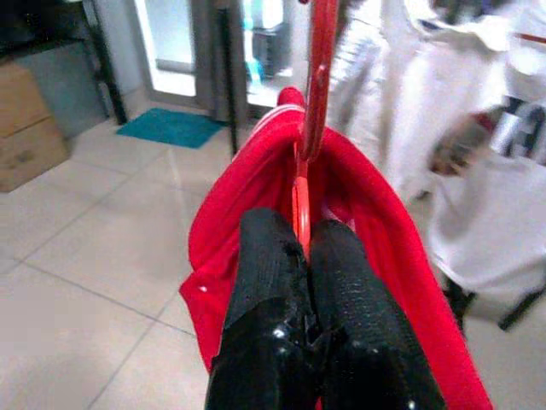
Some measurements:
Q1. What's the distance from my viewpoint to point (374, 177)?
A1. 11.1 cm

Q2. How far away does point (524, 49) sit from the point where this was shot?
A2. 56.8 cm

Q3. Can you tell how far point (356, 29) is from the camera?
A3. 51.2 cm

